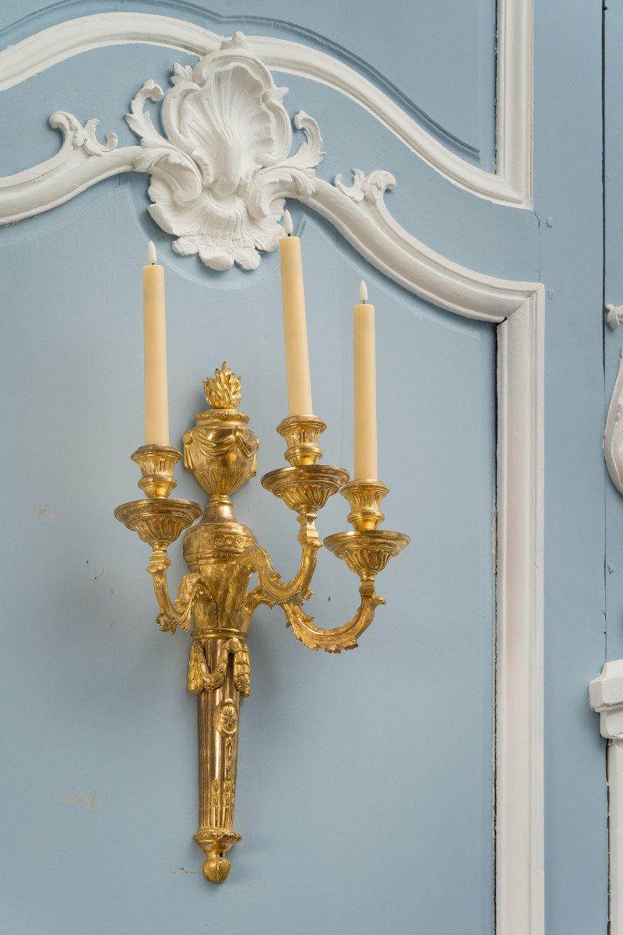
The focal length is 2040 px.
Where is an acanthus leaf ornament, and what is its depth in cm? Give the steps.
Position in the image: (223, 156)
Edge pixels: (223, 40), (230, 265)
Apparent size = √((230 − 223)² + (265 − 40)²) = 225 px
Physical size ≈ 25.5 cm
Distance from the camera = focal length × physical size / apparent size = 2040 × 25.5 / 225 = 231.2 cm
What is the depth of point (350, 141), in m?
2.42
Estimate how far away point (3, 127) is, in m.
2.24
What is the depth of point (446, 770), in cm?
230.5
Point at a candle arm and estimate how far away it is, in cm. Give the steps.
Position in the image: (337, 632)
Edge pixels: (294, 635), (384, 602)
Apparent size = √((384 − 294)² + (635 − 602)²) = 96 px
Physical size ≈ 10.2 cm
Distance from the camera = focal length × physical size / apparent size = 2040 × 10.2 / 96 = 216.8 cm
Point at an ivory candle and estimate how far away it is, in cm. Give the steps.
Position in the image: (294, 322)
Edge pixels: (286, 211), (300, 413)
Apparent size = √((300 − 286)² + (413 − 211)²) = 202 px
Physical size ≈ 21.6 cm
Distance from the camera = focal length × physical size / apparent size = 2040 × 21.6 / 202 = 218.1 cm
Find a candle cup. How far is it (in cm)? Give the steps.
Position in the image: (156, 468)
Edge pixels: (156, 445), (157, 496)
Apparent size = √((157 − 156)² + (496 − 445)²) = 51 px
Physical size ≈ 5.3 cm
Distance from the camera = focal length × physical size / apparent size = 2040 × 5.3 / 51 = 212.0 cm
